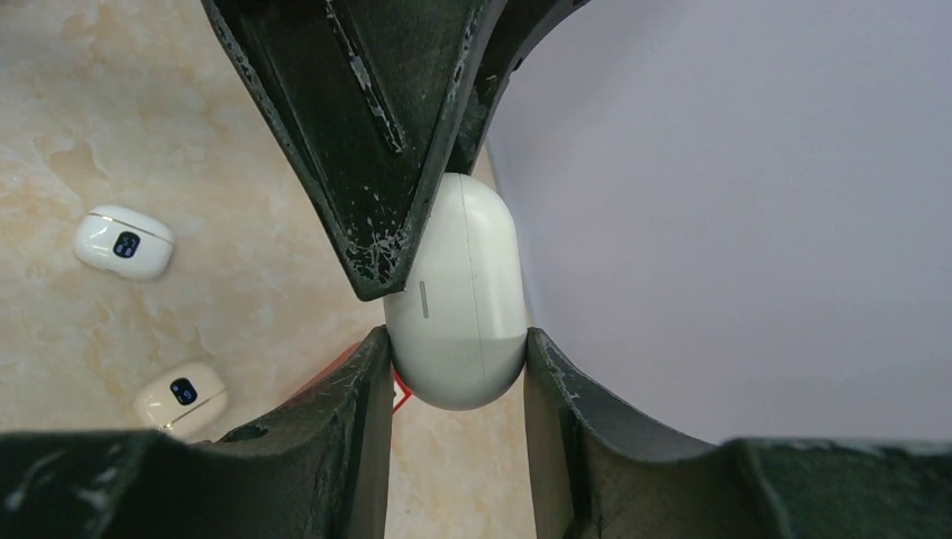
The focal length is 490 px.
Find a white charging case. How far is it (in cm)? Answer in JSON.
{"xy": [459, 303], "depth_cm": 12.7}
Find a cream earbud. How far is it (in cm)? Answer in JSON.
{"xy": [181, 395], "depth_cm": 31.7}
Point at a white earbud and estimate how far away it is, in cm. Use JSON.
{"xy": [124, 244], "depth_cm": 31.9}
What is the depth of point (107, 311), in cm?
32.2
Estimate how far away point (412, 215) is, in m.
0.12
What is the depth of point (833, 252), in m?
0.45
